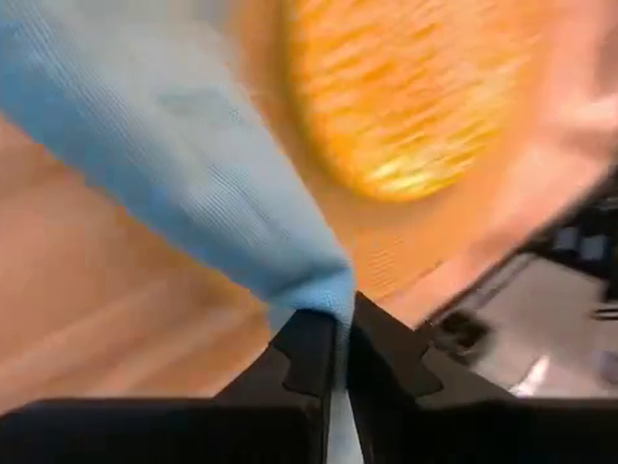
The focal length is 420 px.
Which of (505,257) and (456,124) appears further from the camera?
(505,257)

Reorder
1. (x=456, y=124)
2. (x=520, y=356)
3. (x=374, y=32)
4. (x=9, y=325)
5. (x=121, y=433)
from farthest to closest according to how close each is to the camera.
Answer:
(x=520, y=356) > (x=456, y=124) > (x=374, y=32) > (x=9, y=325) > (x=121, y=433)

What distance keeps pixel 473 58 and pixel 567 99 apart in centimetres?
20.3

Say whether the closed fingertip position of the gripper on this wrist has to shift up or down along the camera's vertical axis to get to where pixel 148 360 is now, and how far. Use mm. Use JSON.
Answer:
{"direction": "down", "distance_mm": 52}

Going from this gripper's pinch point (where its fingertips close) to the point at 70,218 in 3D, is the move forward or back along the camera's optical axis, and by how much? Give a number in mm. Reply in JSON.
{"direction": "forward", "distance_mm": 71}

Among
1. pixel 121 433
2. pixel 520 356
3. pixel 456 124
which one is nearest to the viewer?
pixel 121 433

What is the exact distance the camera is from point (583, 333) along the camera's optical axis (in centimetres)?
342.0

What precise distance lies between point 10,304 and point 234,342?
0.420 feet

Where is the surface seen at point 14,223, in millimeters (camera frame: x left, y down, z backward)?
(123, -3, -168)

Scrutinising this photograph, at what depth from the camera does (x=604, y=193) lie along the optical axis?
644 mm

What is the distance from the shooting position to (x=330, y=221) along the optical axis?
28.5 centimetres

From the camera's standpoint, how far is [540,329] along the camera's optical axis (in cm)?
295.0

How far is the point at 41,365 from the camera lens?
195 millimetres

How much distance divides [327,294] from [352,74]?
0.618 ft

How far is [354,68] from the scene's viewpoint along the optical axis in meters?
0.250

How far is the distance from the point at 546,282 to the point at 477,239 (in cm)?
271.3

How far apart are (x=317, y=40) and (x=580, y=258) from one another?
685 mm

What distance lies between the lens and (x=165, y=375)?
24.1 cm

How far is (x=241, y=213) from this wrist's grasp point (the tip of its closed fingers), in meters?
0.036

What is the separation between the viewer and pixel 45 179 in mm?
170

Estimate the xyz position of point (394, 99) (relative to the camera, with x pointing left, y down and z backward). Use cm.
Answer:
(-5.6, -8.7, -27.9)

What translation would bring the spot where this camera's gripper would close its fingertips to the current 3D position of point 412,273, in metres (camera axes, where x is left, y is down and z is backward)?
(-0.085, 0.017, -0.261)

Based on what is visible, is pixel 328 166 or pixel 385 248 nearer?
pixel 328 166

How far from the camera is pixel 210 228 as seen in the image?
4.46 inches

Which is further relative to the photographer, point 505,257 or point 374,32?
point 505,257

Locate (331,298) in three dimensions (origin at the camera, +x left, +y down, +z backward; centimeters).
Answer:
(-0.5, 1.5, -9.6)

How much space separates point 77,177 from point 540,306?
3144 millimetres
